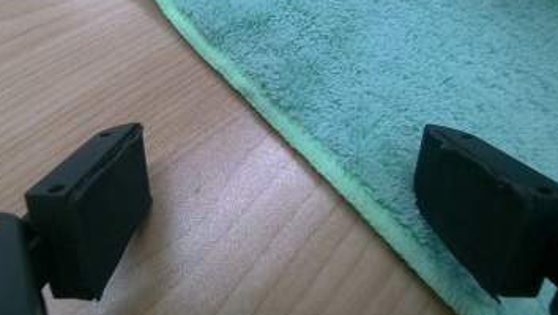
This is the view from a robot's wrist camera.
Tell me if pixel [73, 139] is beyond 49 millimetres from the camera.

yes

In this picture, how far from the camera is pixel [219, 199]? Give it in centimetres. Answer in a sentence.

The camera is separated from pixel [219, 199] by 10 centimetres.

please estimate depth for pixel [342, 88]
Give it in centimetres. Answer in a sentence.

The depth of pixel [342, 88] is 10 centimetres.

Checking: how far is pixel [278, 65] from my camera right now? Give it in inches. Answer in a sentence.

From the lens, pixel [278, 65] is about 4 inches away.

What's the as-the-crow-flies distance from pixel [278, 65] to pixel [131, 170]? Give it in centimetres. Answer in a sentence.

The straight-line distance between pixel [278, 65] and pixel [131, 170] is 5 centimetres.

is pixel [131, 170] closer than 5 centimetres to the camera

no

